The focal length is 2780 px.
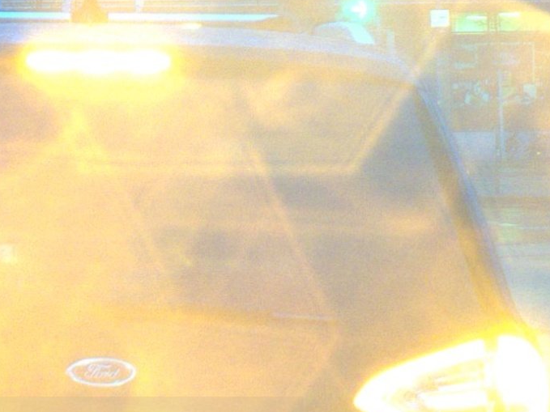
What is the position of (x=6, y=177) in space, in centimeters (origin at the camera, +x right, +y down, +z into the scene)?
(-46, -5, 470)

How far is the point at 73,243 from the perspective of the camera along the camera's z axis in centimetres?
475

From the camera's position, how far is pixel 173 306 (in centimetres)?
473

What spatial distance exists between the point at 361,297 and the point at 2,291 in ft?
2.00

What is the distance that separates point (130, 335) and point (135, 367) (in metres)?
0.06

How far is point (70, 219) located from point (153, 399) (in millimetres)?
335

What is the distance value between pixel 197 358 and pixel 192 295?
11cm

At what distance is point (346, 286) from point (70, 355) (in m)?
0.49

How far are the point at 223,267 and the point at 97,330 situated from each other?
0.24m

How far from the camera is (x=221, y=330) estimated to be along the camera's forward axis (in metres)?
4.76

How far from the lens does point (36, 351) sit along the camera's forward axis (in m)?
4.69

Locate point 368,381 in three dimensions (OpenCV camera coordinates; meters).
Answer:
(0.16, 0.30, 4.76)

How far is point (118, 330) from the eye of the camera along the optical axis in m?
4.71

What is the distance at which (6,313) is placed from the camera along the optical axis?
4710 mm

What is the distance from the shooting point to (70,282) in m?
4.69

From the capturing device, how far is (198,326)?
186 inches

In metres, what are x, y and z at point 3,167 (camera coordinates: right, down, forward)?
(-0.46, -0.06, 4.69)

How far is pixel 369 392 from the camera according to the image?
4760 mm
